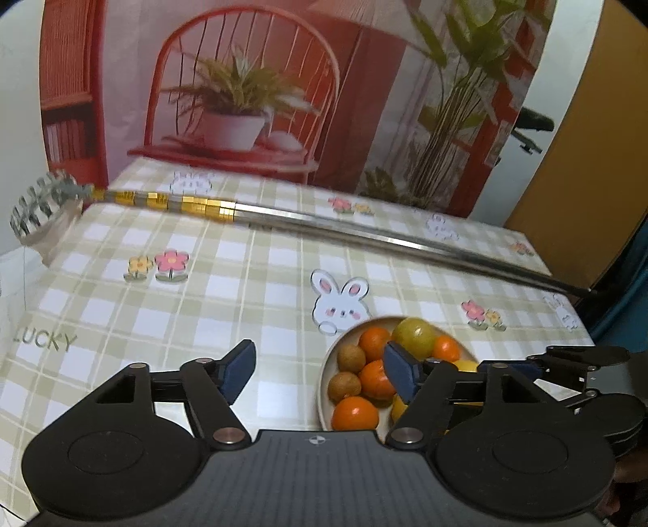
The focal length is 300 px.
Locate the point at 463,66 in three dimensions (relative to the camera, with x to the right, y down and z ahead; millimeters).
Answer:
(343, -489, 525)

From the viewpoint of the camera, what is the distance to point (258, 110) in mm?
559

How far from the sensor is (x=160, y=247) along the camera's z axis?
0.321 m

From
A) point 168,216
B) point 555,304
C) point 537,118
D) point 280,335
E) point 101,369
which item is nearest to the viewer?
point 101,369

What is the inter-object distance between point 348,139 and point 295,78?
19.2 centimetres

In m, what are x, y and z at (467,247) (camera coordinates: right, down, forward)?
(0.264, -0.049, 0.490)

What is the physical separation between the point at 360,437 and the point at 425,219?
0.516 meters

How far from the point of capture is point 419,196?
772mm

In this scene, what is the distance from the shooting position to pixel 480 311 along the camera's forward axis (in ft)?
1.240

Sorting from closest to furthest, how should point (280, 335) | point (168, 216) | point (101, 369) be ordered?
point (101, 369) → point (280, 335) → point (168, 216)

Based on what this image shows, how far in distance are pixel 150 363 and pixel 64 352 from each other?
0.094m

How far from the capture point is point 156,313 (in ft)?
0.864

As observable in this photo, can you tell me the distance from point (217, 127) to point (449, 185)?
613mm

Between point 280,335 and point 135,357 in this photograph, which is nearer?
point 135,357

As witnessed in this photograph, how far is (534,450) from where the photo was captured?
45mm

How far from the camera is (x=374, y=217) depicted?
47.8 centimetres

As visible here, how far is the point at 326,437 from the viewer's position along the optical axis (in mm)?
60

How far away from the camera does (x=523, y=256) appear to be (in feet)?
1.759

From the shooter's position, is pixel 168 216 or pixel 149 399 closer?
pixel 149 399

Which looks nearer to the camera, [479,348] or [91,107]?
[479,348]

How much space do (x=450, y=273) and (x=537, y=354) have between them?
0.184m

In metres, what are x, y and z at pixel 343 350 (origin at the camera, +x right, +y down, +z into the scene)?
(0.023, 0.066, 0.263)

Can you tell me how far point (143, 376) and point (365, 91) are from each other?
2.182ft
